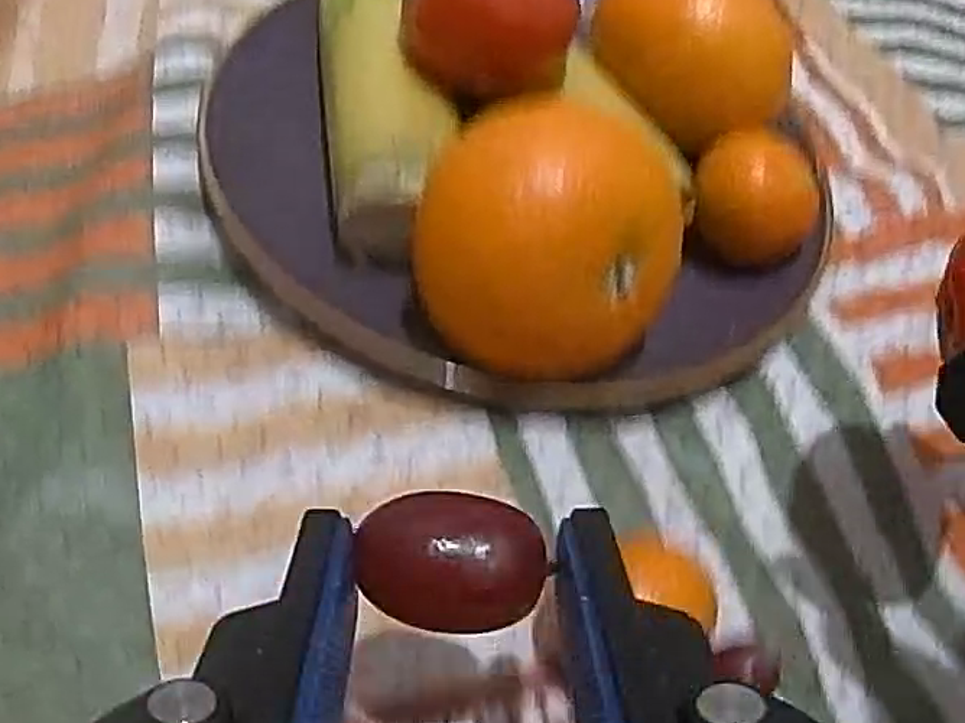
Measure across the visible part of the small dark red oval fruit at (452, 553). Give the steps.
Real size ≈ 2.0 cm
Endpoints: (452, 491), (452, 634)
Size in pixels = 634 - 491 = 143 px
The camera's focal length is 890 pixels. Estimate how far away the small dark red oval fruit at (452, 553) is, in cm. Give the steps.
Depth = focal length * real size / size in pixels = 890 * 2.0 / 143 = 12.4 cm
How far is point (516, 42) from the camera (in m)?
0.227
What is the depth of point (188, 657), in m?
0.167
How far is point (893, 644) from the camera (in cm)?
18.5
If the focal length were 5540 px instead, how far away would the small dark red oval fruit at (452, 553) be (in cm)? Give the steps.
Depth = focal length * real size / size in pixels = 5540 * 2.0 / 143 = 77.5 cm
